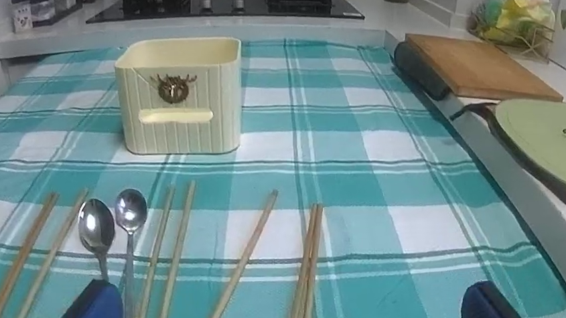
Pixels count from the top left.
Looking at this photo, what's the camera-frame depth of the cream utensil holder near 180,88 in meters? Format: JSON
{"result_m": 0.491}
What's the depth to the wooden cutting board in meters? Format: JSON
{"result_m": 0.662}
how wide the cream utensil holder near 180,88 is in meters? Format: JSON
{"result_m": 0.158}
